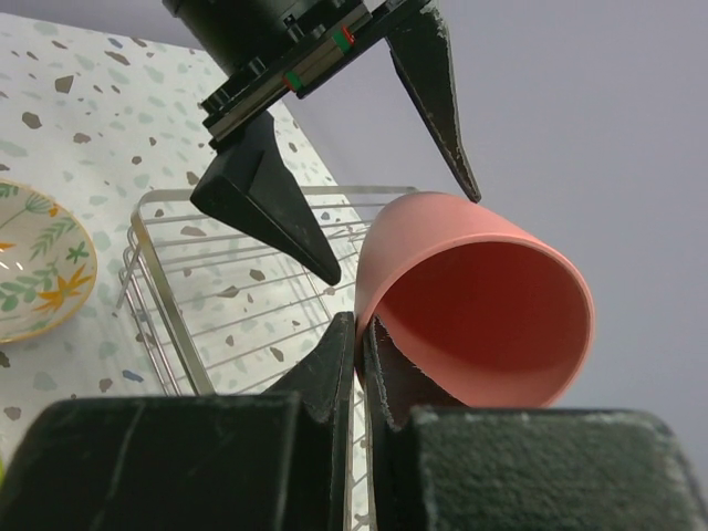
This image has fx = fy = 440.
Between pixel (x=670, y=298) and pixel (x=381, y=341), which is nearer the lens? Pixel (x=381, y=341)
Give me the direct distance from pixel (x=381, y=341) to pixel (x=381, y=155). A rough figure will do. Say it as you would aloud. Fifty-eight centimetres
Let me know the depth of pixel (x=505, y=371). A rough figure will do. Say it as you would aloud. Seventeen centimetres
